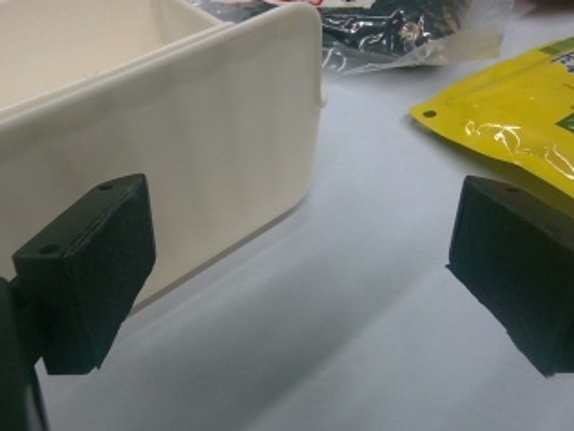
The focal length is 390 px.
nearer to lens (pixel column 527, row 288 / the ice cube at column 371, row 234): ice cube not visible
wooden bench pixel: can't see any wooden bench
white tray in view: yes
